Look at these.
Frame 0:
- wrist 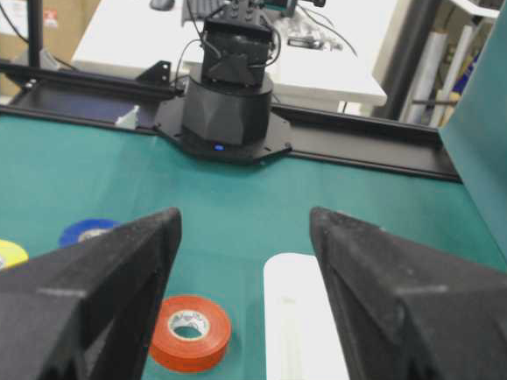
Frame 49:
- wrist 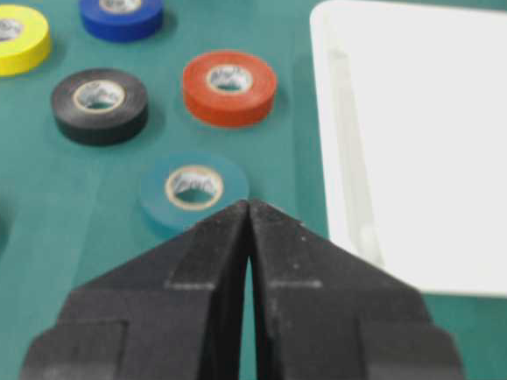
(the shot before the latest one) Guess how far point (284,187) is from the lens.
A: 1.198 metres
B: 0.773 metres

B

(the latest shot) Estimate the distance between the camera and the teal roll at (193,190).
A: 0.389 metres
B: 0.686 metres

A

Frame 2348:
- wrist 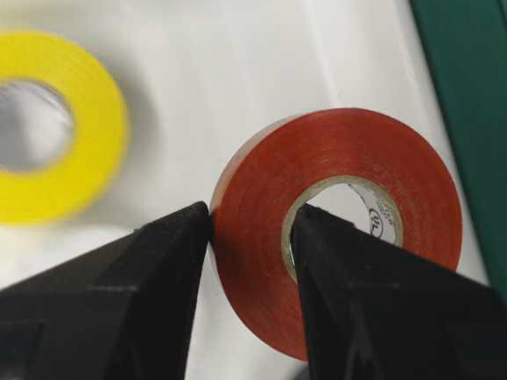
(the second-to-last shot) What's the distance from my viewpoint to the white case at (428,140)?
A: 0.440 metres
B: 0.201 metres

A

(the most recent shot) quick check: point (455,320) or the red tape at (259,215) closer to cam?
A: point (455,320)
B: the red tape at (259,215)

A

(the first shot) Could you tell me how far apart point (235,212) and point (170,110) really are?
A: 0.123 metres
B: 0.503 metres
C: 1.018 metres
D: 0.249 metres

D

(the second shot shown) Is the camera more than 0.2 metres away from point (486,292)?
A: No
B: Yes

B

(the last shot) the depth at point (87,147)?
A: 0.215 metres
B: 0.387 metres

A

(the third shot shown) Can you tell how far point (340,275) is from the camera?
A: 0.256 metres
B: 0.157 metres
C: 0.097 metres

C

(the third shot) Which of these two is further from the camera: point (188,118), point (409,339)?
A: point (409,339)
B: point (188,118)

B

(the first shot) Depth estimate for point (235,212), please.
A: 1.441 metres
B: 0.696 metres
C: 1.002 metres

B

